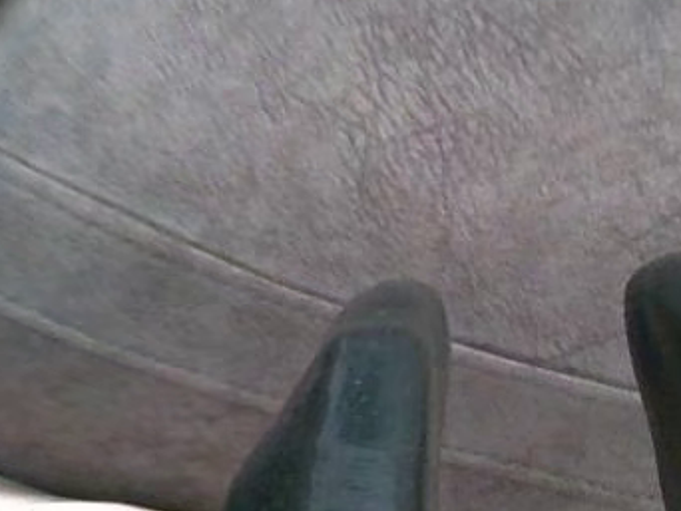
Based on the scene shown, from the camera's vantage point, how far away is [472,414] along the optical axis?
0.22 m

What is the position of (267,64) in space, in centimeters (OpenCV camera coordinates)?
(-1.9, -5.1, 22.4)

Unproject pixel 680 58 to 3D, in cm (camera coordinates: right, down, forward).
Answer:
(9.2, -5.4, 21.6)

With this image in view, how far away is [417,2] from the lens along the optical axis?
0.23 meters

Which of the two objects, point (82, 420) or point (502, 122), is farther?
point (82, 420)

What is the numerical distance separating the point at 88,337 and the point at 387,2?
126 mm

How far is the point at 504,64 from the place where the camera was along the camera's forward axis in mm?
219

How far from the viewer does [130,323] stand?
230 millimetres

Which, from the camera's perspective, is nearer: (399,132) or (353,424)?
(353,424)

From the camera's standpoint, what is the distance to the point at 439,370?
0.08m

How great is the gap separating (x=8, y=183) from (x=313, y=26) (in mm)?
92

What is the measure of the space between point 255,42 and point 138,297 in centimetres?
7.6

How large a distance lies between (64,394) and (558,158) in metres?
0.16

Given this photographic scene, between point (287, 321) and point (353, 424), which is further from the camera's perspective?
point (287, 321)

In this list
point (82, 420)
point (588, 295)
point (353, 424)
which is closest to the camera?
point (353, 424)

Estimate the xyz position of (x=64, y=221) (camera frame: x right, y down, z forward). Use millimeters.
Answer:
(-73, -9, 224)

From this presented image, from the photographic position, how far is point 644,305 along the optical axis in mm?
86

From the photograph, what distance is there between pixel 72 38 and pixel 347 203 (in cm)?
8.8

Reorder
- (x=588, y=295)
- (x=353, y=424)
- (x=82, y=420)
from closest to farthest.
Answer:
1. (x=353, y=424)
2. (x=588, y=295)
3. (x=82, y=420)

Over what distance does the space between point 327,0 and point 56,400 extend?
145mm

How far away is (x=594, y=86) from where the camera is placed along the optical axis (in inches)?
8.43

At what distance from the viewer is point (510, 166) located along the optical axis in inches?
8.23

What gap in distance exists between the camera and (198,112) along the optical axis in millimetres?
221
